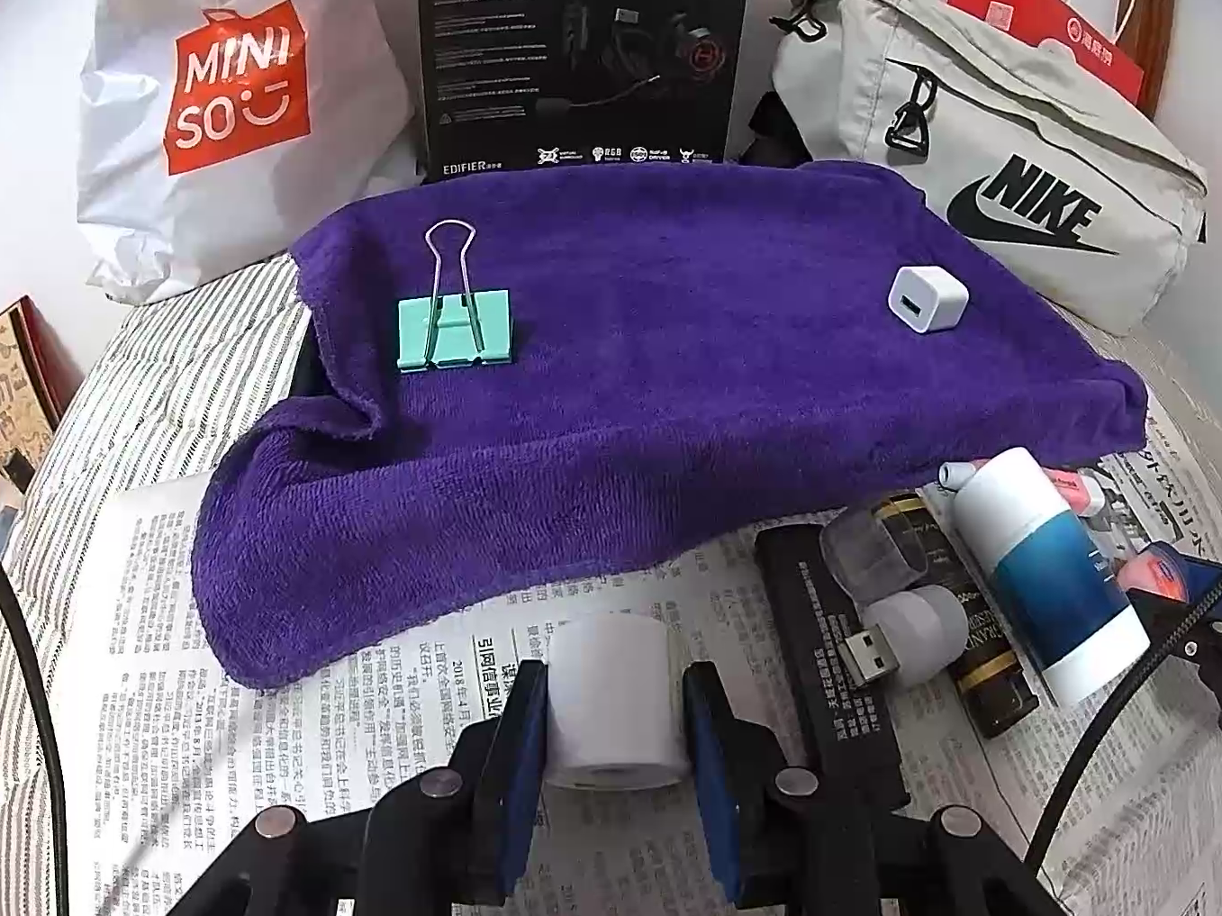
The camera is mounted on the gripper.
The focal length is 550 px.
width across the white roll seen at (616, 727) ... 2.6cm
distance from the purple towel seen at (711, 368) to the white roll seen at (616, 727) ... 13.8cm
less depth (the purple towel seen at (711, 368) vs the white roll seen at (616, 727)) ... the white roll
